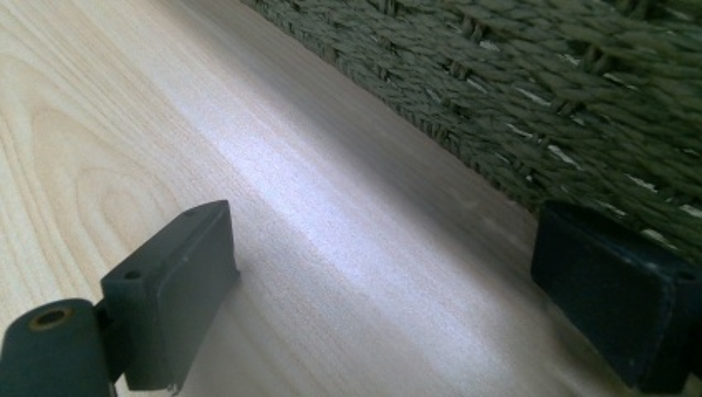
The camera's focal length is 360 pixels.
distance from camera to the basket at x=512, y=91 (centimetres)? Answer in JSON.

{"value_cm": 8.8}

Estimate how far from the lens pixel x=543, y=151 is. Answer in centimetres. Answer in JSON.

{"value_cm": 9.1}

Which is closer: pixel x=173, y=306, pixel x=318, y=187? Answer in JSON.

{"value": "pixel x=173, y=306"}

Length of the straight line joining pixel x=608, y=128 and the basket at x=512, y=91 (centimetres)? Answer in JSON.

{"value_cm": 2.2}

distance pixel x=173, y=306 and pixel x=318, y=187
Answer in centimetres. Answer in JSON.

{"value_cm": 6.0}

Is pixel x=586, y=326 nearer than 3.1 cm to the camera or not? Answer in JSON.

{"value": false}

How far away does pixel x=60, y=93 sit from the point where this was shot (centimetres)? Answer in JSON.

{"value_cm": 13.4}

